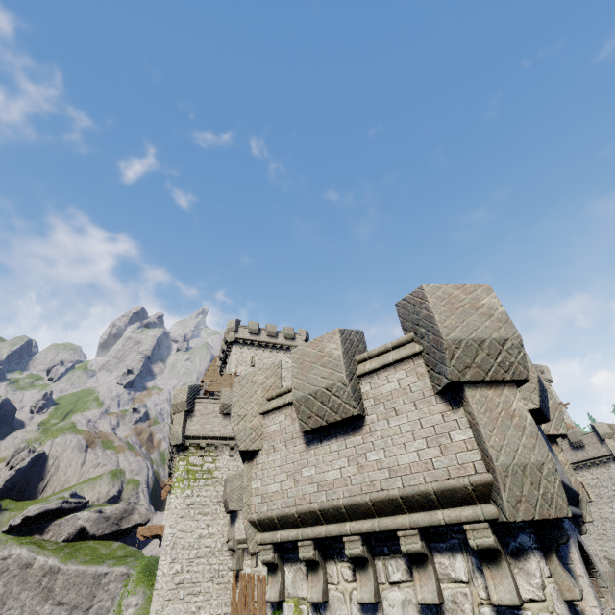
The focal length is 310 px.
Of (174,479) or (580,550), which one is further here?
(174,479)

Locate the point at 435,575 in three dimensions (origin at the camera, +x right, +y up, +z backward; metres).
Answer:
(1.83, -3.83, -4.40)

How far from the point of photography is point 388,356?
5941 millimetres

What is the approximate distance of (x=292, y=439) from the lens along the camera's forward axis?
21.6ft

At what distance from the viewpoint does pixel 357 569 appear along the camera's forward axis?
16.5 ft

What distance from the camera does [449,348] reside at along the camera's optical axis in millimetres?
4809

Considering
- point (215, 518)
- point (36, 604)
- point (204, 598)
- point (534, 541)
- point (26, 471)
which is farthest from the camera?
point (26, 471)

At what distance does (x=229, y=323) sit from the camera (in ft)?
137

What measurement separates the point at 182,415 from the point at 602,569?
27.7 m

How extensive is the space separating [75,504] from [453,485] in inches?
2670

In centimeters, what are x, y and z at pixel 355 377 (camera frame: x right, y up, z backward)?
(94, -138, -607)

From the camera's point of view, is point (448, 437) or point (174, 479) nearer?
point (448, 437)

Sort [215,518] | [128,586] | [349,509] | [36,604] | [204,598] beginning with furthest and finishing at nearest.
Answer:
[36,604]
[128,586]
[215,518]
[204,598]
[349,509]

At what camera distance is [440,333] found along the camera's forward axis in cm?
493

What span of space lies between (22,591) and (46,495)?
31.3 meters

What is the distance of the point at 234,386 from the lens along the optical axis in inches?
309

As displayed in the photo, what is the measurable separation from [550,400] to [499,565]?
6.16 m

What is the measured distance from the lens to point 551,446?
7641 millimetres

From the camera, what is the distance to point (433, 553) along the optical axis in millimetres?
4582

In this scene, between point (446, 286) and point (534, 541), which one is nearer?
point (534, 541)

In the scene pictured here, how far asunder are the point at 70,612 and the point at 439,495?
188 ft

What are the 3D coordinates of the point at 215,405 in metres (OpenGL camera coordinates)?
(-6.78, -7.21, -22.73)

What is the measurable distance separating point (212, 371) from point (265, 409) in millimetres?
46911
